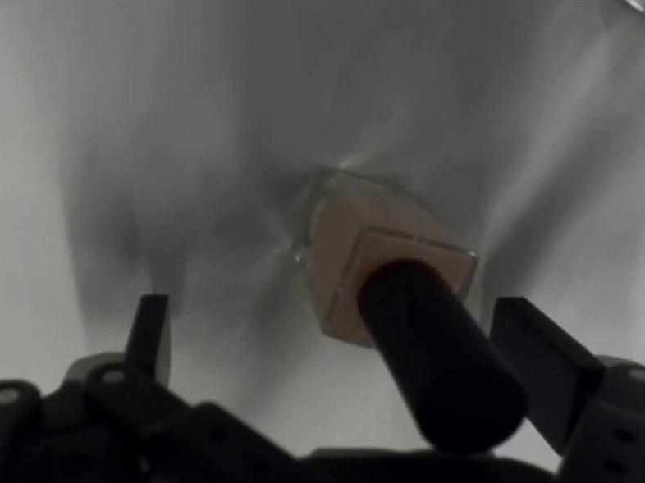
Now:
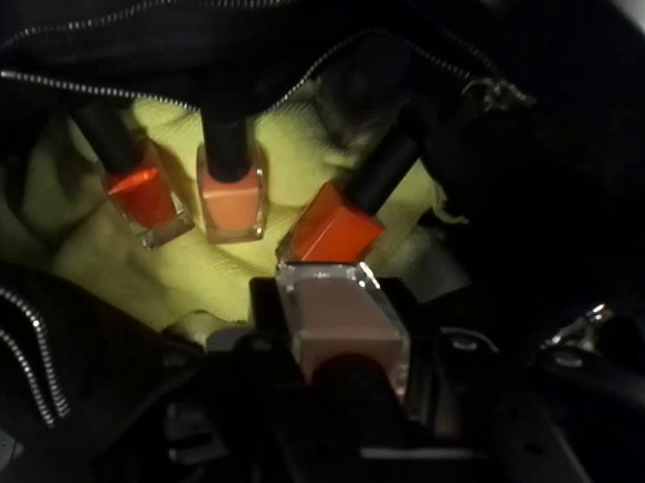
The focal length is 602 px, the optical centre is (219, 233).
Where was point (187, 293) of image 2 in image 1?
out of view
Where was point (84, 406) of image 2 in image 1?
on the gripper
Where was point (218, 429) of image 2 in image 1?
on the gripper
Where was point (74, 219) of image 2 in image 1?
out of view
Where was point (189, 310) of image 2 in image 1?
out of view
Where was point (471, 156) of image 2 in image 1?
out of view
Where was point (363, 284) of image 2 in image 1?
moved
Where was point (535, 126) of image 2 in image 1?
out of view
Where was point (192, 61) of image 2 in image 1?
out of view
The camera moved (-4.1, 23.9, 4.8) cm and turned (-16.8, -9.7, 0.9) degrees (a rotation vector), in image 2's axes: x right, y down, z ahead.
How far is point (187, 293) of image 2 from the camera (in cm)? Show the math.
Same point in image 1: out of view, so can't triangulate
Depth: about 29.2 cm
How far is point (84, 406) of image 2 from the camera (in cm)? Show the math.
Same point in image 1: it moves with the camera, so can't triangulate
Depth: about 10.5 cm
